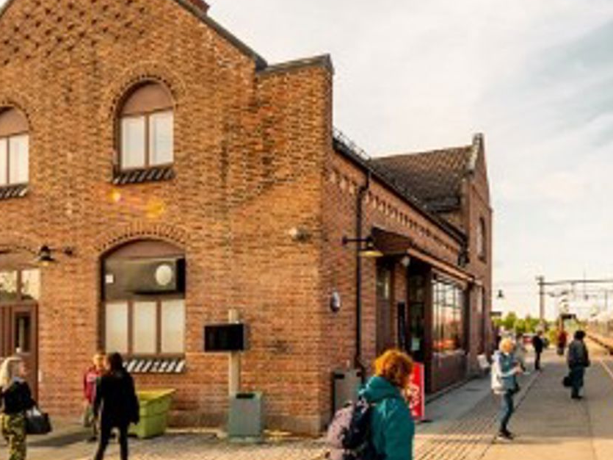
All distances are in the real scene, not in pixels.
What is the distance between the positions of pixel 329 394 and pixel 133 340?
4.18m

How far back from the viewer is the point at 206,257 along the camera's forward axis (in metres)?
12.2

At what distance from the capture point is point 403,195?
16.2m

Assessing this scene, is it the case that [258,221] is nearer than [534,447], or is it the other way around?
[534,447]

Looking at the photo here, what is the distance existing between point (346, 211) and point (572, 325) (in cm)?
5659

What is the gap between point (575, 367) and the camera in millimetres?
15108

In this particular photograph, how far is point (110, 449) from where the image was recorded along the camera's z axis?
10552 millimetres

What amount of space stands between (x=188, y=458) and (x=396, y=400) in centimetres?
651

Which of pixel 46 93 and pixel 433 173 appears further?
pixel 433 173

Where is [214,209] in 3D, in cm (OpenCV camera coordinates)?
(-171, -37, 1218)

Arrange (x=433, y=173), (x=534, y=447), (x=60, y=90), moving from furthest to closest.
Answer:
(x=433, y=173), (x=60, y=90), (x=534, y=447)

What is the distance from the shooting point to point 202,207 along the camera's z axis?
1229 centimetres

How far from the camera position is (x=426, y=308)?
17.7 meters

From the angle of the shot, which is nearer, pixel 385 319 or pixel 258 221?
pixel 258 221

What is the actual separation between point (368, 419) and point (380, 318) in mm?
10891

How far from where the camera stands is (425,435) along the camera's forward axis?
10.9 m

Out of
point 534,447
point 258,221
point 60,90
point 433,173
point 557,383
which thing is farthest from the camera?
point 433,173

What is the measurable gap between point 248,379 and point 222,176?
3.85 meters

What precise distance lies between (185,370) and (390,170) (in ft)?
56.0

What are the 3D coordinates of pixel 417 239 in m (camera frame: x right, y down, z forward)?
(3.27, 0.28, 17.82)

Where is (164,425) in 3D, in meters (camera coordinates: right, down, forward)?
(-2.62, 3.69, 11.94)

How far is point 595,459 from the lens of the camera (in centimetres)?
845

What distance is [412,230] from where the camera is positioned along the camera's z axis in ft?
57.4
